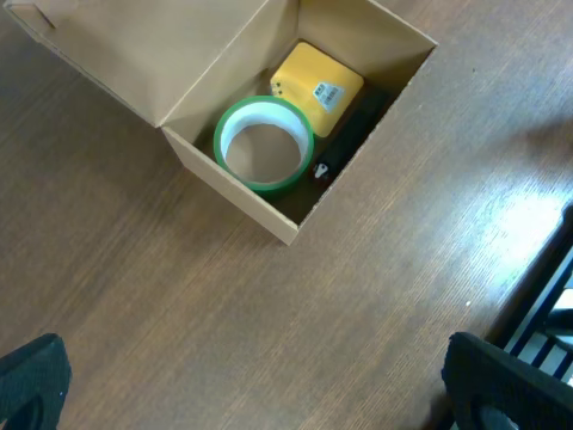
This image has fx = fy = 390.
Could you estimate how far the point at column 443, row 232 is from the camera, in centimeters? 39.4 centimeters
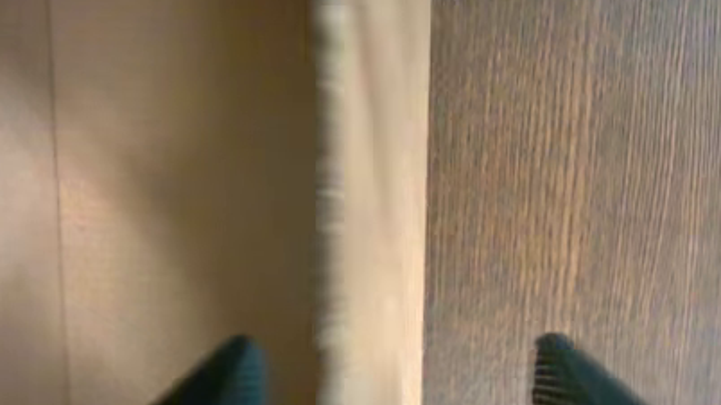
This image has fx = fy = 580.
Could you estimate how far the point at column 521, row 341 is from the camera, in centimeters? 20.3 centimeters
